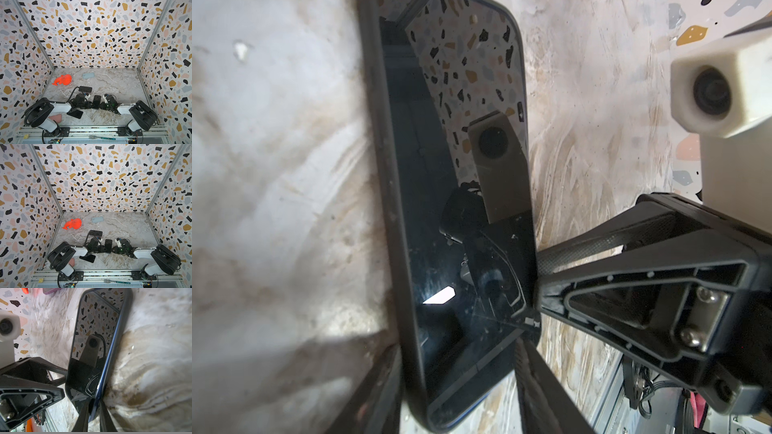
> What lateral and vertical jog brings the TCP onto the line toward the black phone case at (379, 160)? I need it in metres.
0.025 metres left, 0.060 metres up
> How far forward until the jaws are level with the black phone case at (379, 160)? I need it in metres.
0.025 metres
